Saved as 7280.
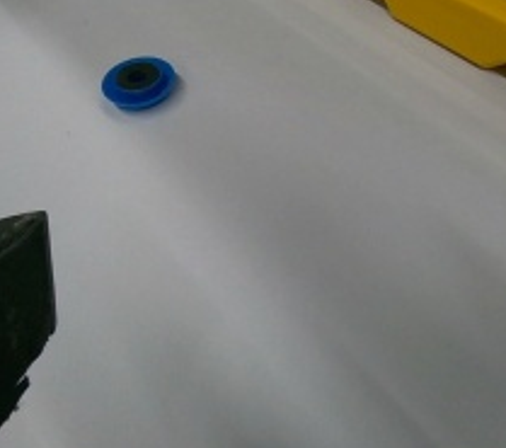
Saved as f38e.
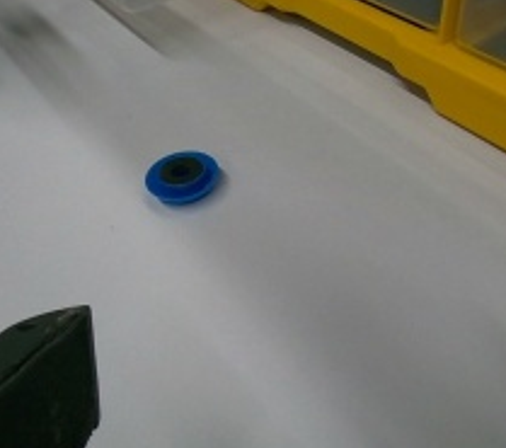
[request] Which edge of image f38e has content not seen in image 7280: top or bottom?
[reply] Top
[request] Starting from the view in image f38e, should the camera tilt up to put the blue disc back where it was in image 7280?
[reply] No
